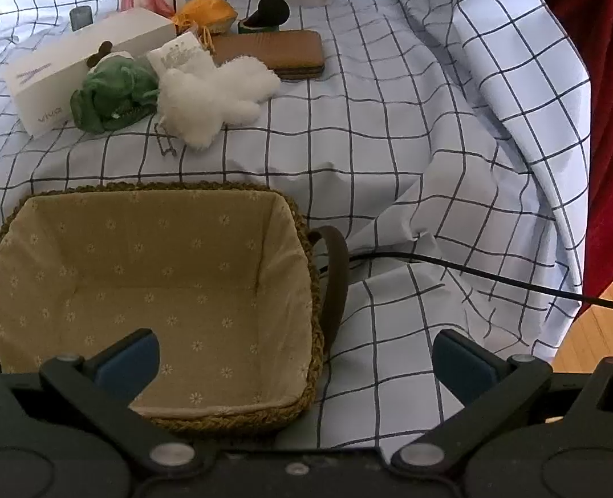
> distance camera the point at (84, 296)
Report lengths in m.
0.334 m
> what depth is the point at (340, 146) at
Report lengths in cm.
32.1 cm
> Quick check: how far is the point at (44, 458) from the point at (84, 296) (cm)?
32.6 cm
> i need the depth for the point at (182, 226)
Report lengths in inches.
12.7 in
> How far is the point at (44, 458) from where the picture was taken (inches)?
1.9 in
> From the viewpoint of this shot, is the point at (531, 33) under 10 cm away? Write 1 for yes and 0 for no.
0
